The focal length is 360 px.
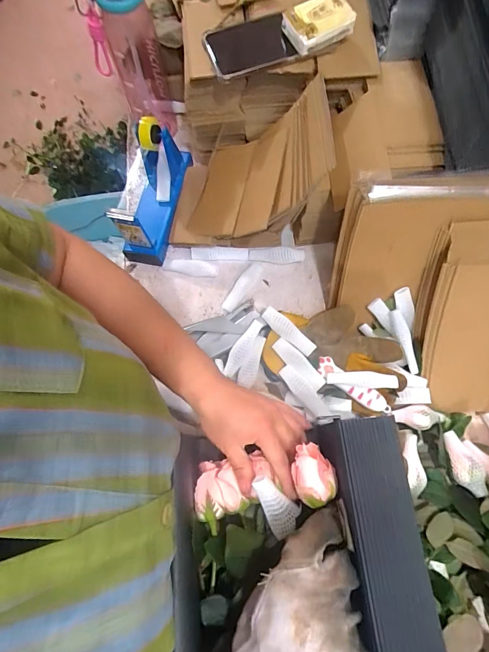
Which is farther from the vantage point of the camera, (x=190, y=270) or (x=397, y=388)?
(x=190, y=270)

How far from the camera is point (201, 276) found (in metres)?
0.59

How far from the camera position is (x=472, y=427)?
0.52 metres

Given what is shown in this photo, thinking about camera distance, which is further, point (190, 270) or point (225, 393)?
point (190, 270)

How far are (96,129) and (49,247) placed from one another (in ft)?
6.34

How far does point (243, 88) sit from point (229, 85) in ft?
0.07

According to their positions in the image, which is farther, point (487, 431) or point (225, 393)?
point (487, 431)

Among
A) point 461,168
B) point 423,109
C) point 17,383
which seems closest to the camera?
point 17,383

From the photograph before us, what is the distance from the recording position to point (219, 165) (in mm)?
584

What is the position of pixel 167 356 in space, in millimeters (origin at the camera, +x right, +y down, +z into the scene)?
(-79, 31, 365)

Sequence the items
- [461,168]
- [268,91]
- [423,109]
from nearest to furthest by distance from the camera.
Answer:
[461,168]
[423,109]
[268,91]

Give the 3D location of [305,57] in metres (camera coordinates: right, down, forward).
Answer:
(0.082, -0.361, 0.483)

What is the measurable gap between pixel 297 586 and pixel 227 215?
460 mm

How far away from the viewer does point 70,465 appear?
18.4 centimetres

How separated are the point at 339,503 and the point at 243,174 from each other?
456mm

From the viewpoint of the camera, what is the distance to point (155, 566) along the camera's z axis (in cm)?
21.4

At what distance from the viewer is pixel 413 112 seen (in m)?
0.46

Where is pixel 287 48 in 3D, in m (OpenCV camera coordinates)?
(0.059, -0.374, 0.483)

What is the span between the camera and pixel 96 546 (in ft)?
0.60

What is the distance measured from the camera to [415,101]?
46.9cm

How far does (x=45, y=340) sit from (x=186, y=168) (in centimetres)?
52.5

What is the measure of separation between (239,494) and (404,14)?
2.064ft

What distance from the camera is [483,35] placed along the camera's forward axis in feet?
1.21
